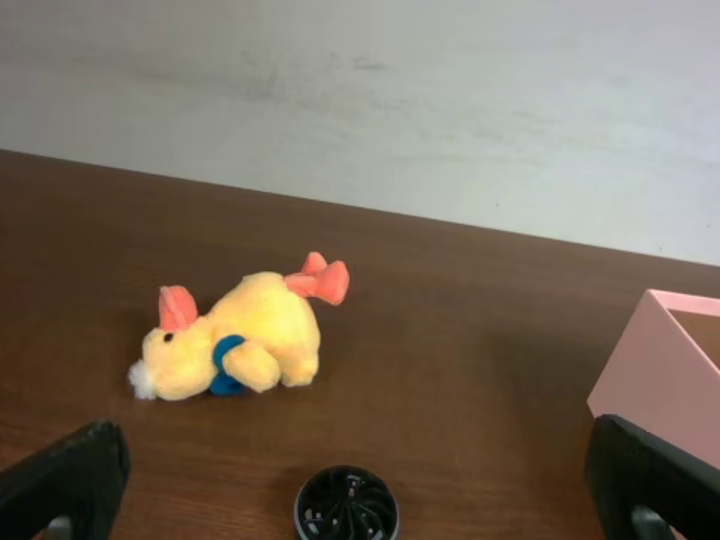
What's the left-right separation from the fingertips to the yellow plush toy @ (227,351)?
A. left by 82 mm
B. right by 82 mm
A. left by 82 mm
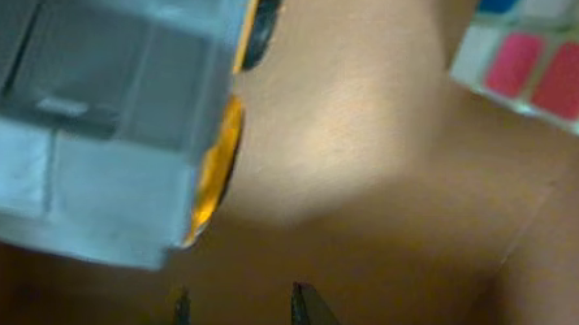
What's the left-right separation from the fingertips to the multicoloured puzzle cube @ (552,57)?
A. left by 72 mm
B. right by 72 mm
B. right by 72 mm
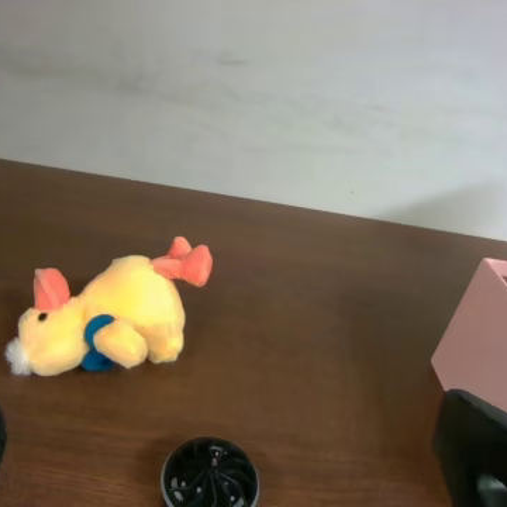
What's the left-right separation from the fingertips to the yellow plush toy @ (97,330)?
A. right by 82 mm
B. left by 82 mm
B. left by 82 mm
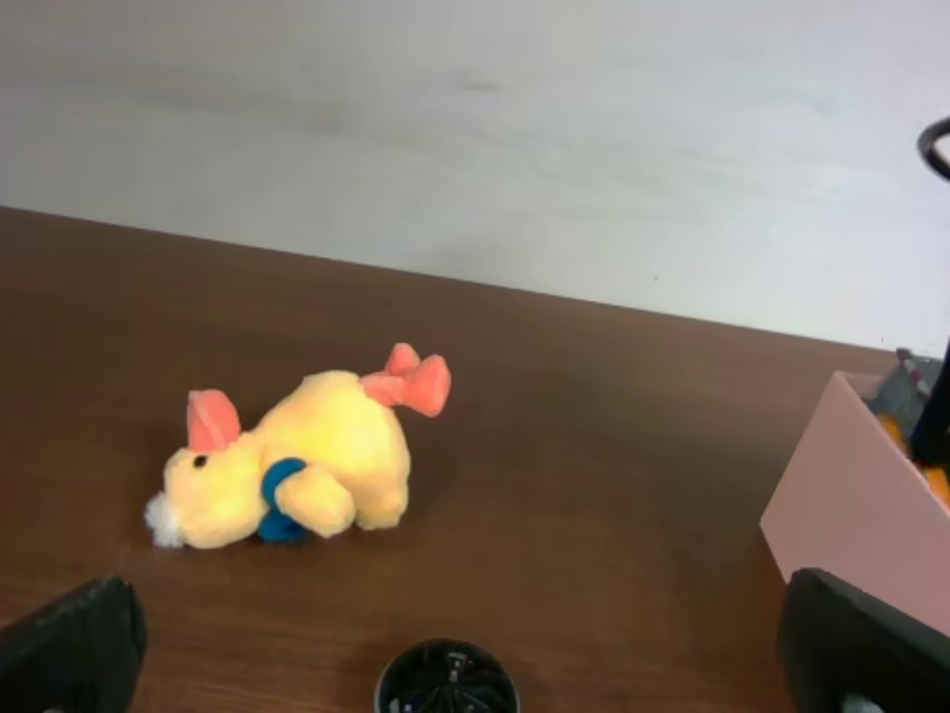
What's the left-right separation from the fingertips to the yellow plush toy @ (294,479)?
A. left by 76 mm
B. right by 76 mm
A. left by 76 mm
